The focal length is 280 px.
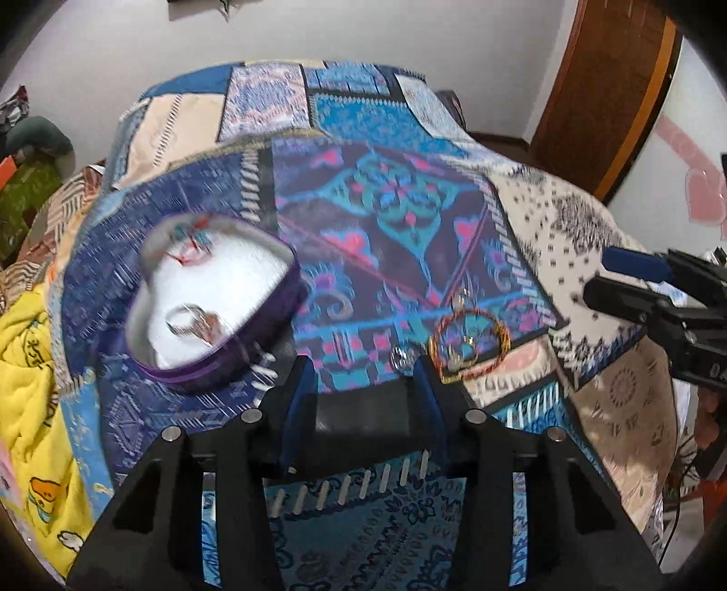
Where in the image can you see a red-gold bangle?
(470, 343)

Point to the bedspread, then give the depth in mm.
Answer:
(386, 218), 188 mm

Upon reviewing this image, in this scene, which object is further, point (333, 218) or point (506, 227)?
point (506, 227)

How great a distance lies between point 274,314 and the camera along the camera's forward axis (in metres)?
0.13

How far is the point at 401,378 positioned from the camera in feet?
0.47

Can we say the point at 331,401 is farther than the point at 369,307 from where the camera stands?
No

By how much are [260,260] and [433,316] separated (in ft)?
0.35

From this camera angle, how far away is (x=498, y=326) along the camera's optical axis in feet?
0.56

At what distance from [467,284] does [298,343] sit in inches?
4.71

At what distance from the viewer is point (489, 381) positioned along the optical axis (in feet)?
0.47

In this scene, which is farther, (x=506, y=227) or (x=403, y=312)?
(x=506, y=227)

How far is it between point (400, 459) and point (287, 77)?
0.67 m

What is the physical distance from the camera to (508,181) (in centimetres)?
24.6

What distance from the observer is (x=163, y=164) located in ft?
1.02

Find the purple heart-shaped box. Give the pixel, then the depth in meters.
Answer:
(213, 296), 0.126 meters

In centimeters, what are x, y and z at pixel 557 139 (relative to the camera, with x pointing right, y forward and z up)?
(131.5, 135.0, 104.7)

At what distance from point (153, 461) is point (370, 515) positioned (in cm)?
9.0

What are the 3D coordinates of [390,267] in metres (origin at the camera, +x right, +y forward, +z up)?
(0.017, 0.178, 0.016)

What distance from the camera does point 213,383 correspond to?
0.12 m

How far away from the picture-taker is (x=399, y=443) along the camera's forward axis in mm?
119
